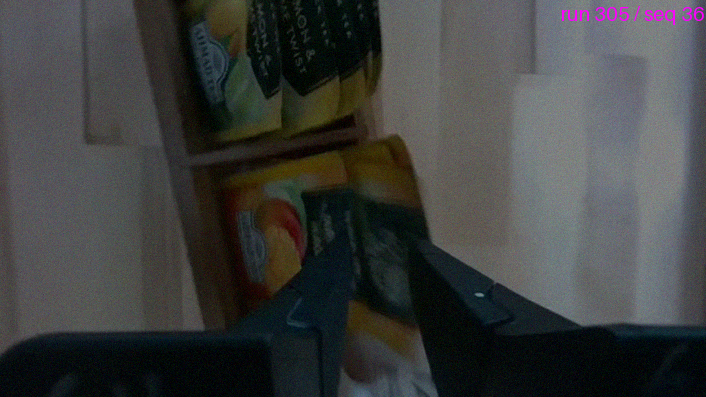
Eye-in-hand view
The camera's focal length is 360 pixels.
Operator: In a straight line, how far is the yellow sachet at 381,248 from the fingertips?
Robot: 0.4 cm
